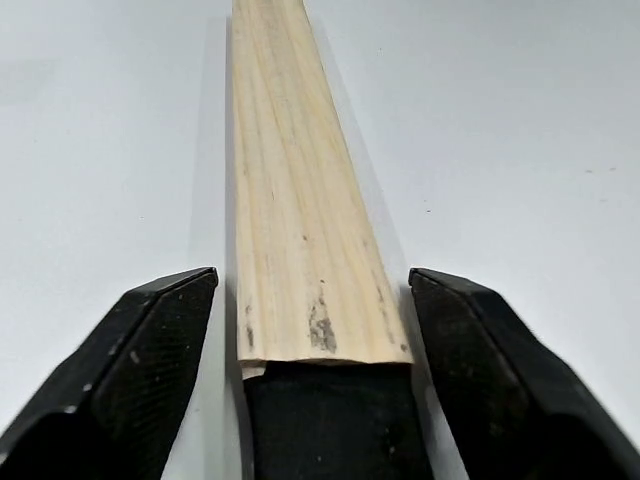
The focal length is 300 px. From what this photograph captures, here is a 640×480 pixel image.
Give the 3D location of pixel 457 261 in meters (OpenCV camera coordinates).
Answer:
(0.052, 0.001, 0.111)

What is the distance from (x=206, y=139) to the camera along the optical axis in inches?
5.35

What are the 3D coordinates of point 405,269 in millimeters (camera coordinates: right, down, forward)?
(33, 4, 111)

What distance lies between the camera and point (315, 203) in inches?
3.84

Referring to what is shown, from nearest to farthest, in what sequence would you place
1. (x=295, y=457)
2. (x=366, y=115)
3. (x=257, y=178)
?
(x=295, y=457) → (x=257, y=178) → (x=366, y=115)

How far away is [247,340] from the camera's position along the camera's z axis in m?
0.076

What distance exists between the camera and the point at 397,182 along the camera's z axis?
0.127 meters

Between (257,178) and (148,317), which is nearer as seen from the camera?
(148,317)

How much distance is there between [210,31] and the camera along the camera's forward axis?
169 millimetres

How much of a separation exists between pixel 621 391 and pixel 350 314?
88 mm

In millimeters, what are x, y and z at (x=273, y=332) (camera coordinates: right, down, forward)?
(-11, 18, 76)

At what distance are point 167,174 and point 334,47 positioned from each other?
0.380 ft

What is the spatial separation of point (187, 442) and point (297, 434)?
0.036m

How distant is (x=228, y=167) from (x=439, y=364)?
4.28 inches

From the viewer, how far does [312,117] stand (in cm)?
11.6

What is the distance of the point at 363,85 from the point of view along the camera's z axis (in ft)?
0.507

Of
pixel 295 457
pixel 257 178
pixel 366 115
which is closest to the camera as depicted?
pixel 295 457

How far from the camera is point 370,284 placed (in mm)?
84

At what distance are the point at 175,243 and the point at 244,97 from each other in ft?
0.205

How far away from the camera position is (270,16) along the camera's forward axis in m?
0.142

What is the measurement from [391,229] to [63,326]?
11.7 centimetres

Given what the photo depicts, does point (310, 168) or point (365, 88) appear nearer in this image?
point (310, 168)

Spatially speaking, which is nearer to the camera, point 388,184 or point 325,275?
point 325,275
